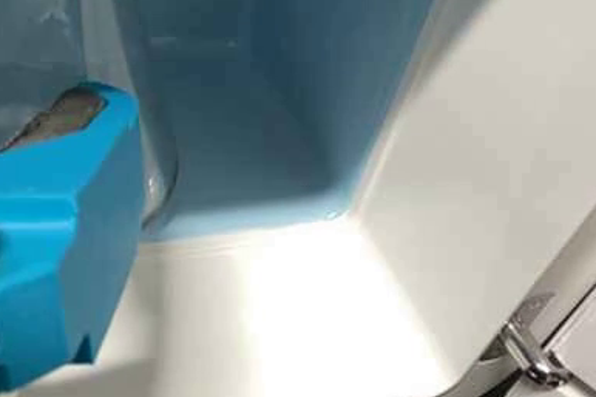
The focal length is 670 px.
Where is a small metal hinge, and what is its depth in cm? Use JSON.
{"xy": [542, 368], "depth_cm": 19.7}
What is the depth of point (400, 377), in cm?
22.2
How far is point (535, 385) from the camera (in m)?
0.207
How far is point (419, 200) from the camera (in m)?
0.227
